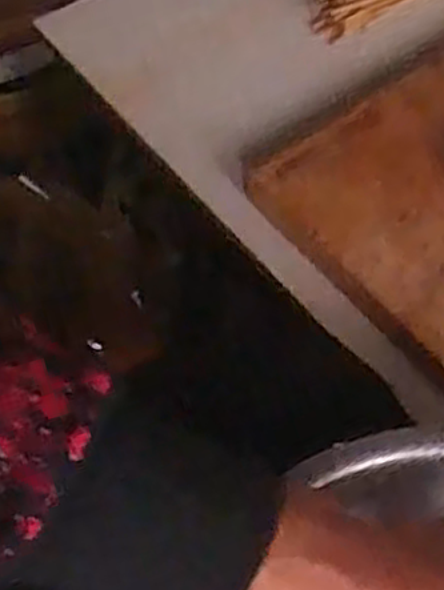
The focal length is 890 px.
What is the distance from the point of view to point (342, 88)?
0.51m

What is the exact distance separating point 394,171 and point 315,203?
0.05 metres

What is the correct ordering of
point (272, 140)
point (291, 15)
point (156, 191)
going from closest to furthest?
point (272, 140), point (291, 15), point (156, 191)

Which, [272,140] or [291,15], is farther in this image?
[291,15]

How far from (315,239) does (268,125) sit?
3.68 inches

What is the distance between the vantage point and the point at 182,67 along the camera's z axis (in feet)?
1.76

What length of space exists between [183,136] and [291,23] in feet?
0.34

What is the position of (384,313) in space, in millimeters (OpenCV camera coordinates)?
(78, 9, 418)

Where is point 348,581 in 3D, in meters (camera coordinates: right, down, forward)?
(0.038, 0.086, 0.261)

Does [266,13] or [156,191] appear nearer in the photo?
[266,13]

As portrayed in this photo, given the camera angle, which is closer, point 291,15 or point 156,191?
point 291,15

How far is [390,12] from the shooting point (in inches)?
21.22

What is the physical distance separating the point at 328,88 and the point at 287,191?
0.290 ft

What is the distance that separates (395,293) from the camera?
0.42 m

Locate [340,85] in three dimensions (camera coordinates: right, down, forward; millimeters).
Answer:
(68, -120, 509)

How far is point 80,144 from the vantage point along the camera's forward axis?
0.80m

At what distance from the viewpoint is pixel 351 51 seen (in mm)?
528

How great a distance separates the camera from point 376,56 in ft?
1.70

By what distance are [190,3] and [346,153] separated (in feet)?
0.54

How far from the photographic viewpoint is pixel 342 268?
1.412 feet

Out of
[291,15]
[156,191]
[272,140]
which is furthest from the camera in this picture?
[156,191]

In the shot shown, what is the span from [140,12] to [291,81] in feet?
0.36

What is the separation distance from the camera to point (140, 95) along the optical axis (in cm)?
53.0
